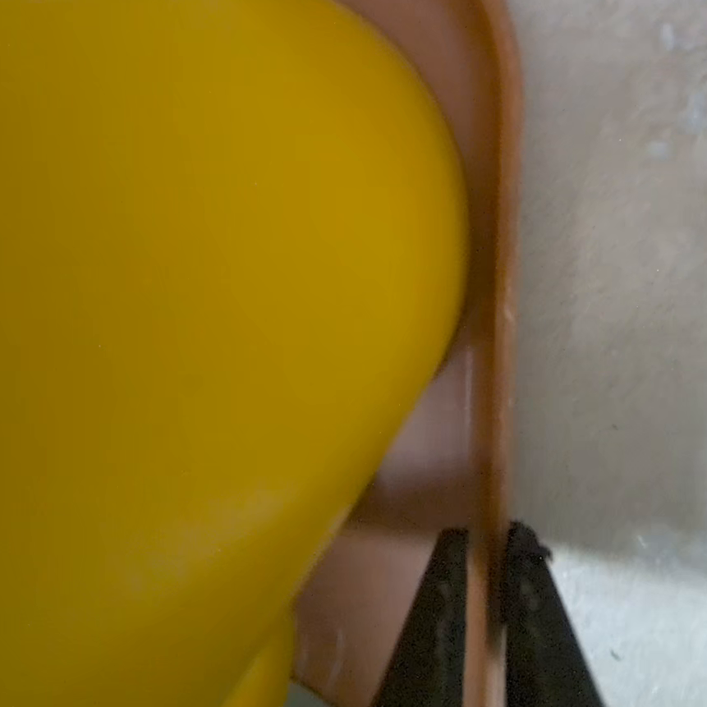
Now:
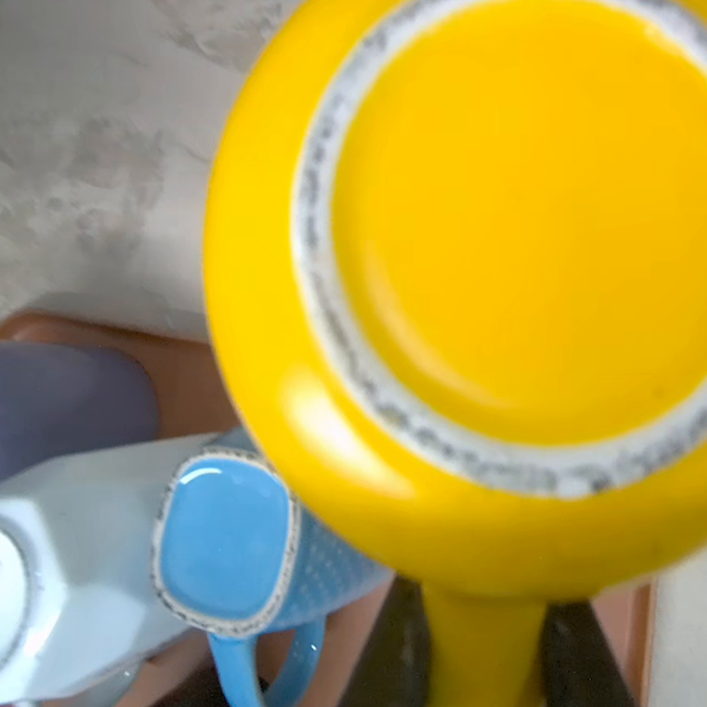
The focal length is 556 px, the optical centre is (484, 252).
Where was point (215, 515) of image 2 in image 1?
out of view
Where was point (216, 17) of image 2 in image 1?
out of view
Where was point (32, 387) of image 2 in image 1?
out of view
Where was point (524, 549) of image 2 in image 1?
moved
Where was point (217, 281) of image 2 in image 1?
moved
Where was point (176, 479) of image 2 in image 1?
out of view
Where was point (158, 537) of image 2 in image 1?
out of view
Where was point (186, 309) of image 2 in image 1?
out of view
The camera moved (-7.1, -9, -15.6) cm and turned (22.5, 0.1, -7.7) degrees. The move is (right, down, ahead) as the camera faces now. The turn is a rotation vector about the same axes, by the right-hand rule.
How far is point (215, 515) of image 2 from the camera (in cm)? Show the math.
Same point in image 1: out of view, so can't triangulate
Estimated depth ≈ 17.6 cm
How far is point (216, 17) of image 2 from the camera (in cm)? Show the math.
Same point in image 1: out of view, so can't triangulate
Estimated depth ≈ 35.4 cm
